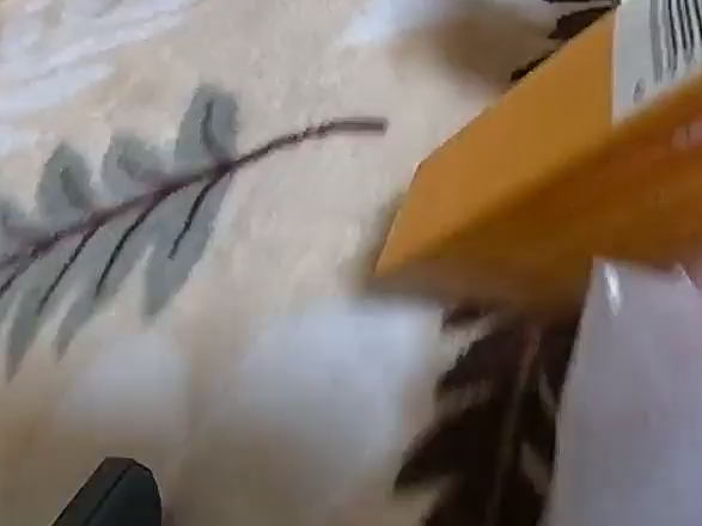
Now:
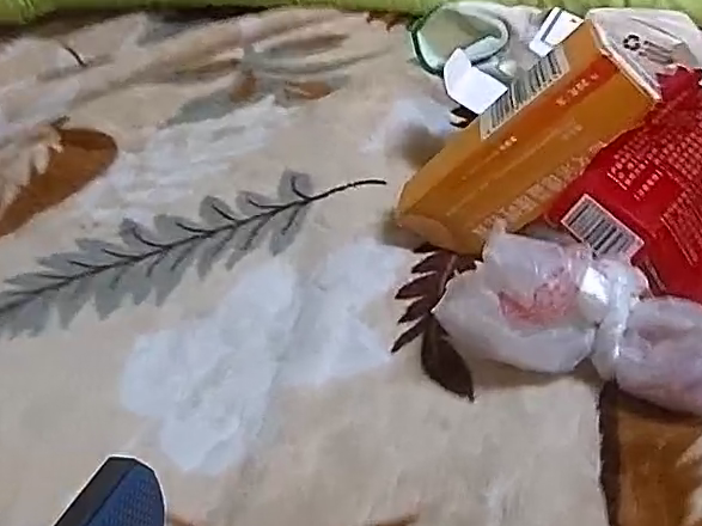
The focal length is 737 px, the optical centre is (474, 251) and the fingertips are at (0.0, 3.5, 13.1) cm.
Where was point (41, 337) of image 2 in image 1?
out of view
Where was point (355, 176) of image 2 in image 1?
[324, 107]
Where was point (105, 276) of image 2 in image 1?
out of view
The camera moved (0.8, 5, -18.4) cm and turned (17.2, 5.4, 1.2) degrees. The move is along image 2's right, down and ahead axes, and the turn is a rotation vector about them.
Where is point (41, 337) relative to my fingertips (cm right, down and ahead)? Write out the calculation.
Same point in image 1: out of view, so can't triangulate
Estimated depth ~ 25.1 cm
Right of the camera ~ -17.0 cm
Down from the camera ~ 3.4 cm
Offset = (right, down, depth) - fingertips = (-17.0, 3.4, 25.1) - (0.0, 3.5, 13.1) = (-17.0, -0.1, 12.0) cm
If I closed now, would that point be between the fingertips? no
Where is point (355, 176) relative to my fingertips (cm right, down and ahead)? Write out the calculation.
Same point in image 1: (324, 107)
Lens distortion: small
Without the rotation = (324, 107) rotated by (-17.2, -5.4, -1.2) degrees = (251, 334)
Disparity in y = 334 - 176 = 158 px
Pixels from centre = 334 - 251 = 83 px
Depth = (focal length * move down - pixels from centre * move ahead) / disparity = (737 * 5 - 83 * (-18.4)) / 158 = (3685 - (-1527.2)) / 158 = 5212.2 / 158 = 33.0 cm
Right of the camera = (x - centre x) * depth / focal length = (355 - 474) * 33.0 / 737 = -5.3 cm
Down from the camera = (y - centre y) * depth / focal length = (176 - 251) * 33.0 / 737 = -3.4 cm
Offset = (right, down, depth) - fingertips = (-5.3, -3.4, 33.0) - (0.0, 3.5, 13.1) = (-5.3, -6.9, 19.9) cm
If I closed now, would that point be between the fingertips? no
